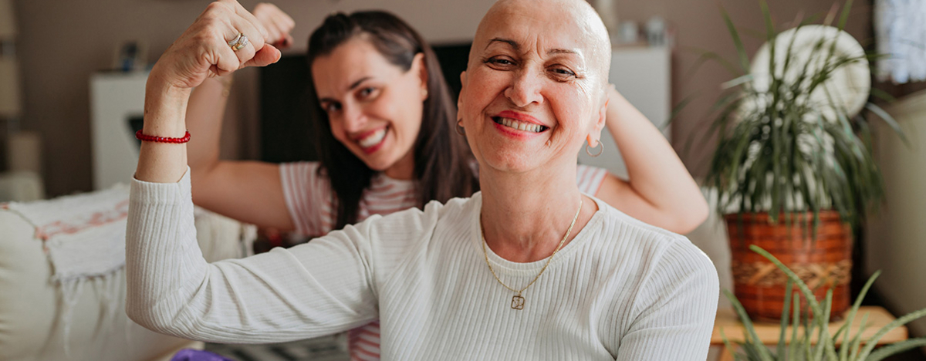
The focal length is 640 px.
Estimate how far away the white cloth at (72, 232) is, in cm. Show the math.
Edges: (0, 207), (128, 185)
Real span ≈ 22.1 cm
Span in pixels = √((128 - 0)² + (207 - 185)²) = 130 px
Depth = focal length · real span / span in pixels = 640 · 22.1 / 130 = 108.8 cm
